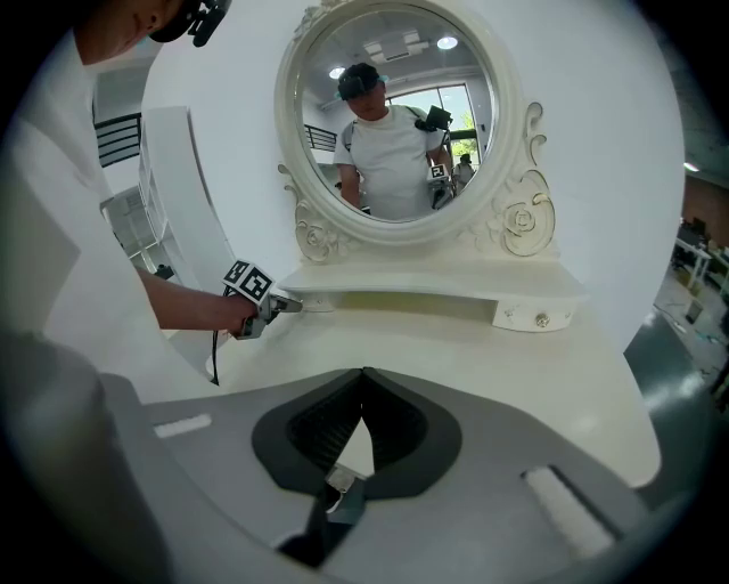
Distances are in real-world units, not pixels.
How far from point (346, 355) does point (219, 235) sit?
1028 millimetres

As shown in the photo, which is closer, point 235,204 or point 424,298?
point 424,298

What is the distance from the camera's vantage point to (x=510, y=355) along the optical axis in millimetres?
241

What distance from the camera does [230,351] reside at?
0.415 metres

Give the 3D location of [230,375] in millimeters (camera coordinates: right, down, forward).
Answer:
(-335, 217, 339)

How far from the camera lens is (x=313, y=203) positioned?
427 mm

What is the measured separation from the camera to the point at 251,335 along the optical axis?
33.8 cm

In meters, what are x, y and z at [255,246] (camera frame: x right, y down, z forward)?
(-0.517, -0.200, 0.725)

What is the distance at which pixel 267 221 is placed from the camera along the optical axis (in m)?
0.595

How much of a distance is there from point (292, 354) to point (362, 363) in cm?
17.6

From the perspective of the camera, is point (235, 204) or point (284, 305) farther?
point (235, 204)

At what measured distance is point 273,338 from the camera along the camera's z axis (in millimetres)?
433

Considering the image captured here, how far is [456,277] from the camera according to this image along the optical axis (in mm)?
323

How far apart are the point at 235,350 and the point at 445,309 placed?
0.585 metres

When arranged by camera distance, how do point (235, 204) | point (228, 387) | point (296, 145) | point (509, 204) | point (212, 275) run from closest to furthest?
point (509, 204)
point (228, 387)
point (296, 145)
point (235, 204)
point (212, 275)

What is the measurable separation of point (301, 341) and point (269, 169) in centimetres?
54.3

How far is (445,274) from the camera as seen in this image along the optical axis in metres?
0.344

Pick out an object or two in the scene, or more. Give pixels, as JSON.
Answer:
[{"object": "round mirror", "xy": [392, 115]}]
